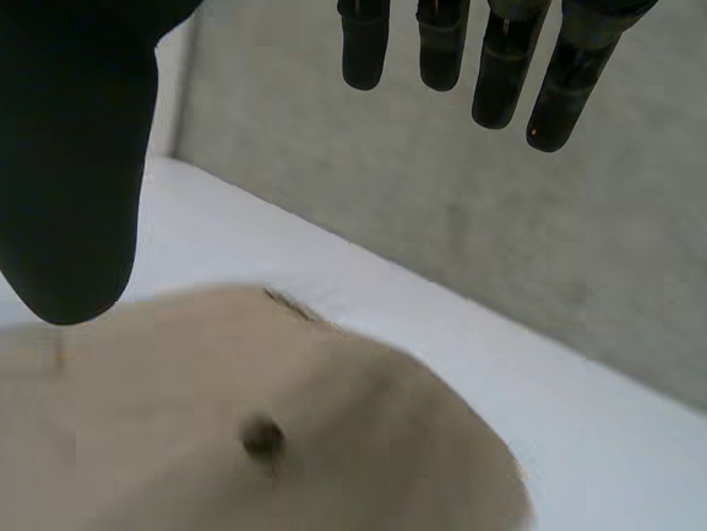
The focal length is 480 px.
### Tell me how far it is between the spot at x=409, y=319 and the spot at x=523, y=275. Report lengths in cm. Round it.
17 centimetres

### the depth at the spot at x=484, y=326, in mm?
625 millimetres

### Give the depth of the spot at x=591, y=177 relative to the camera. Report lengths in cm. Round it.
58 centimetres

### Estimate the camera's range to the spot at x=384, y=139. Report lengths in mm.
717 millimetres

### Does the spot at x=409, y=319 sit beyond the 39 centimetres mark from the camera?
Yes

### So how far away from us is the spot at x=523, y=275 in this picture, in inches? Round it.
25 inches

